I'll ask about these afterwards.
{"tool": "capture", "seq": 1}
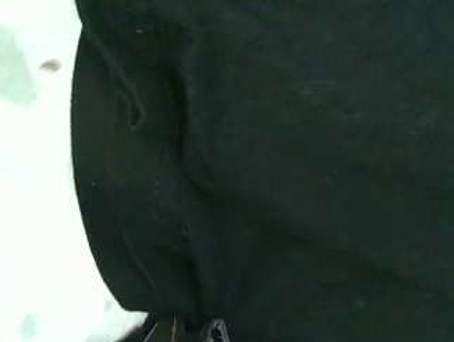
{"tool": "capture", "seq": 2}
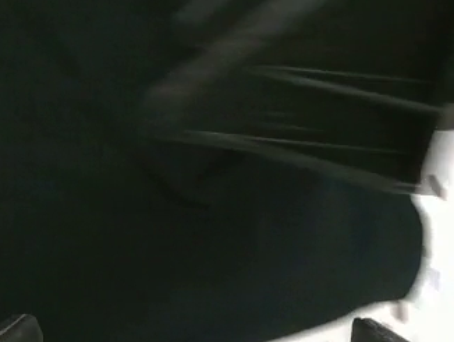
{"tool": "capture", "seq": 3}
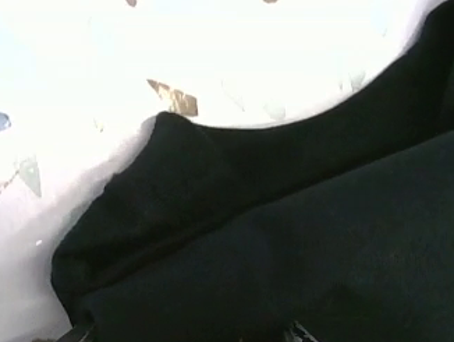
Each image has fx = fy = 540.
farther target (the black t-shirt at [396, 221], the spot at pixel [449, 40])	the spot at pixel [449, 40]
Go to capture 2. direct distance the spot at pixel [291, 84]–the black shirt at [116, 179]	12.0 cm
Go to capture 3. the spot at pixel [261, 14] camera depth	18.8 cm
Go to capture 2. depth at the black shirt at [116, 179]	24.3 cm
